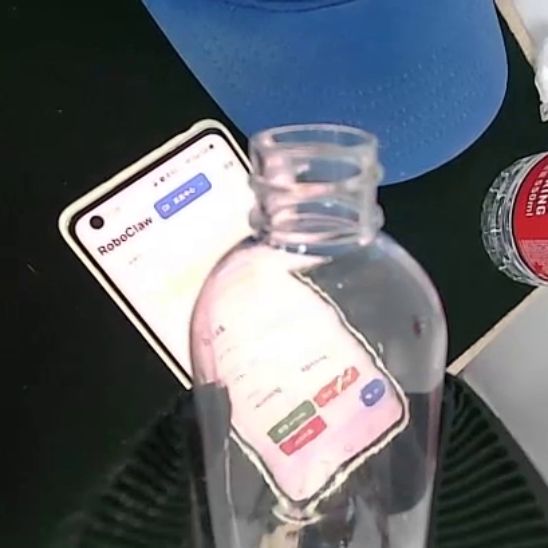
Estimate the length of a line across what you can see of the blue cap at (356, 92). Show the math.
Physical span ≈ 12.6 cm
Opposite edges: (207, 92), (505, 92)
Span in pixels = 505 - 207 = 298 px
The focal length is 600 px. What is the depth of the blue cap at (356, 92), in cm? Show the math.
Distance from the camera = focal length * physical span / span in pixels = 600 * 12.6 / 298 = 25.4 cm
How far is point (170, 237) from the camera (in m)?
0.24
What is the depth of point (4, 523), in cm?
24.0
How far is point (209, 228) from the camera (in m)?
0.25
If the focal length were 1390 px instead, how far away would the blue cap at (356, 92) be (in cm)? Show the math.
Distance from the camera = focal length * physical span / span in pixels = 1390 * 12.6 / 298 = 58.8 cm
